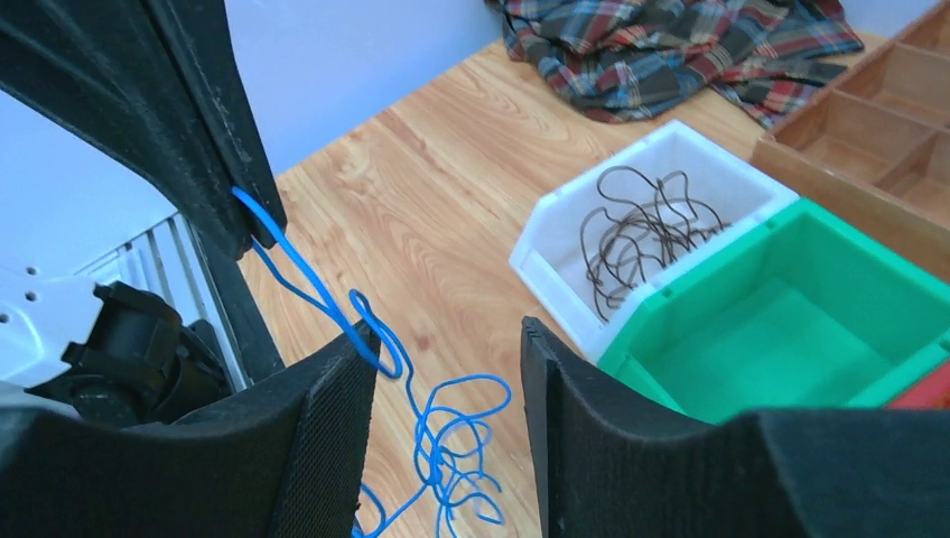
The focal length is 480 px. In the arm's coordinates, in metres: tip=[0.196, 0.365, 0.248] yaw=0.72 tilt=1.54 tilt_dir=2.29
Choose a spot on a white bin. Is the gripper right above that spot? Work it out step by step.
White bin: at (746, 196)
Spot straight below the gripper: (538, 503)
Offset right in the picture ≈ 0.182 m
Offset up in the picture ≈ 0.189 m
Picture right, in the arm's axes = (cos(yaw), sin(yaw)) = (cos(0.72), sin(0.72)) = (0.752, 0.659)
Picture up, in the arm's axes = (-sin(yaw), cos(yaw)) = (-0.659, 0.752)
Move = offset right * picture right + offset up * picture up = 0.182 * (0.752, 0.659) + 0.189 * (-0.659, 0.752) = (0.012, 0.262) m
Target = tip + move = (0.196, 0.365) + (0.012, 0.262) = (0.208, 0.627) m
Distance to move = sqrt(0.012^2 + 0.262^2) = 0.262 m
Lined up (within 0.02 m)? 0.262 >= 0.02, so no
